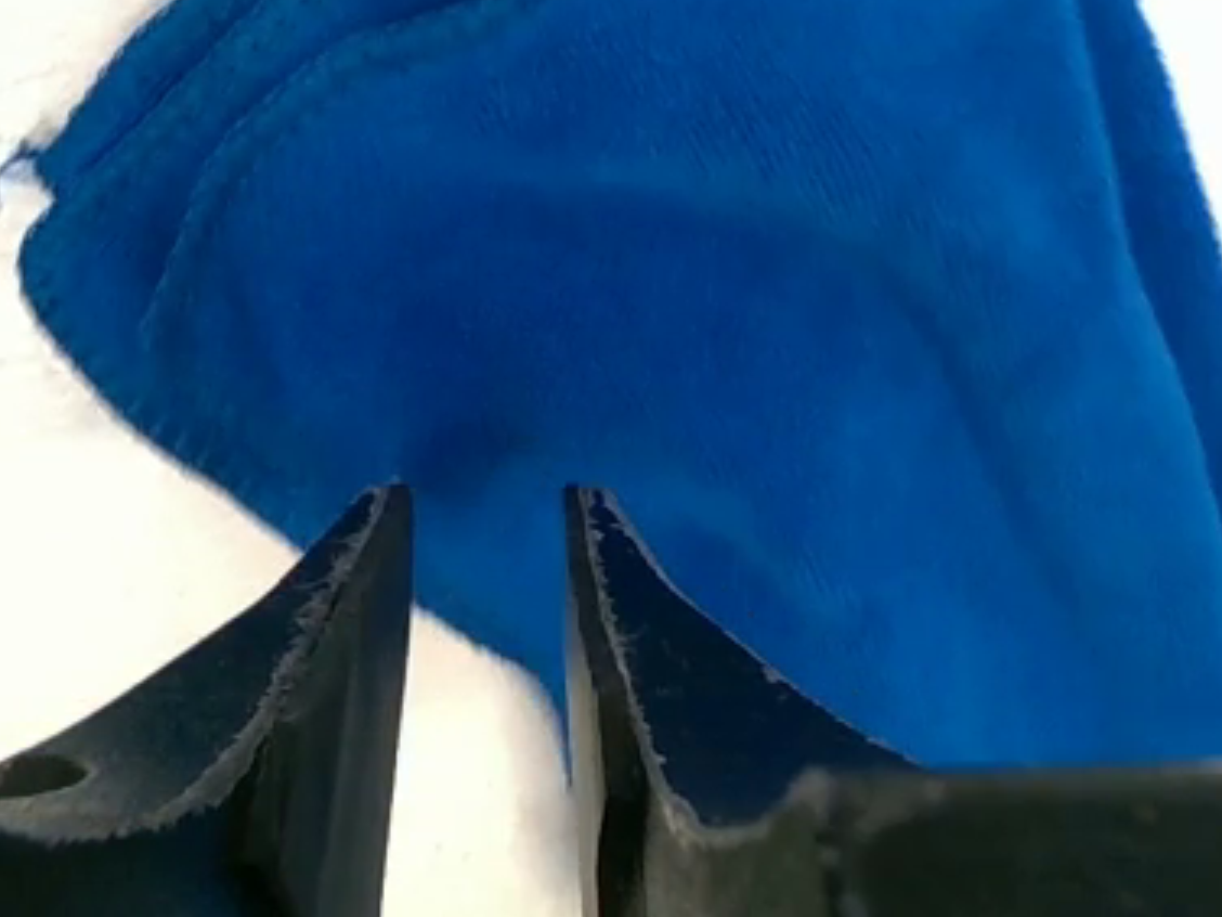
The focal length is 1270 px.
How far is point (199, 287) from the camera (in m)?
0.170
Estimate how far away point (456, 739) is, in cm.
21.3
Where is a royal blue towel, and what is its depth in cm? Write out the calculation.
Location: (687, 134)
Edge pixels: (212, 474), (1171, 105)
Apparent span = sqrt((1171 - 212)^2 + (474 - 105)^2) = 1028 px
Actual span: about 14.8 cm
Distance = focal length * actual span / apparent span = 1270 * 14.8 / 1028 = 18.3 cm
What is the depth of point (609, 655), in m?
0.096
